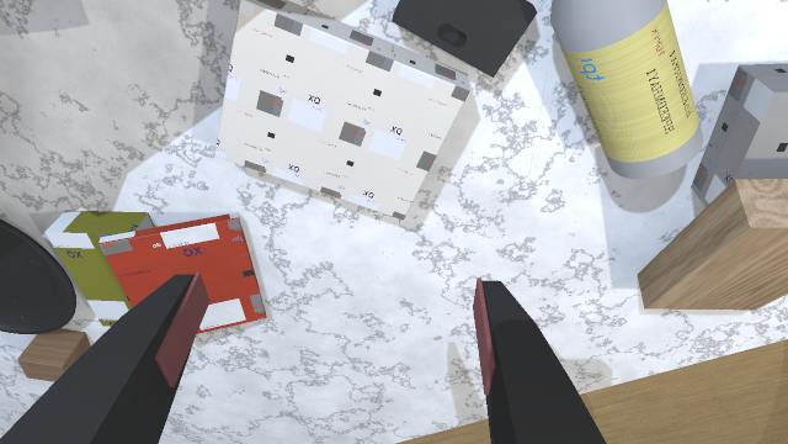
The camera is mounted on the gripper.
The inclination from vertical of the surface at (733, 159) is 0 degrees.
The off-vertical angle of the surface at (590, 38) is 58 degrees.
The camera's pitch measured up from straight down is 39 degrees.
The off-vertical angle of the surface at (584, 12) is 50 degrees.
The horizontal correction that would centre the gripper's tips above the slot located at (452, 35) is 38mm.
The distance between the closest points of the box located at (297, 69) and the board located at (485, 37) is 11mm.
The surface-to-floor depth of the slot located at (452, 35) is 6mm.
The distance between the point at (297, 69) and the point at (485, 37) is 120mm.
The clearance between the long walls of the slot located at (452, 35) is 10mm.
